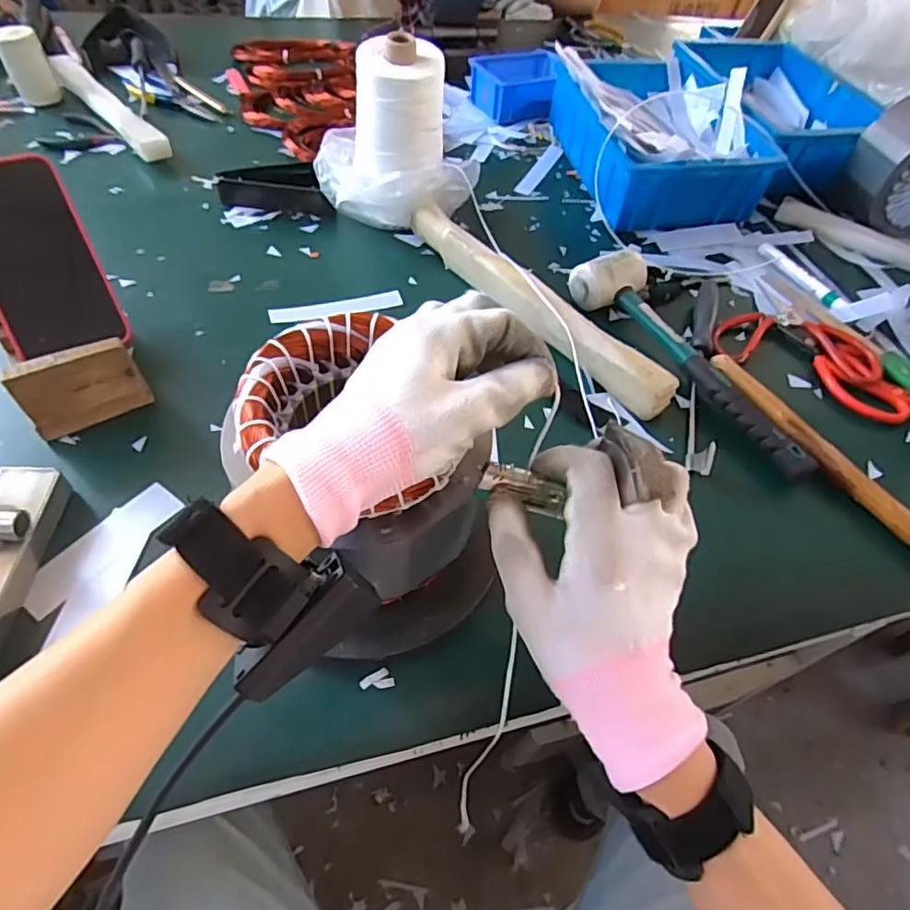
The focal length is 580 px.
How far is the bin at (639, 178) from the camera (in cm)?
74.1
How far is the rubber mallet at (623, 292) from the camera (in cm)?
54.1
